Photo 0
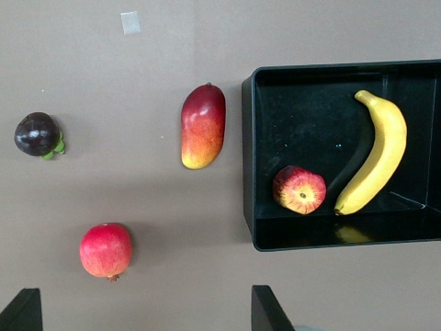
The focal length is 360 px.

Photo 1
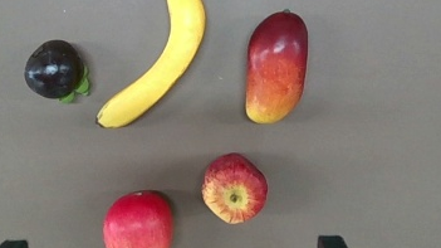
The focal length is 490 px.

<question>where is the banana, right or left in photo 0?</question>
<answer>Right.</answer>
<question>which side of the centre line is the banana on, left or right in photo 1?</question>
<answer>Left.</answer>
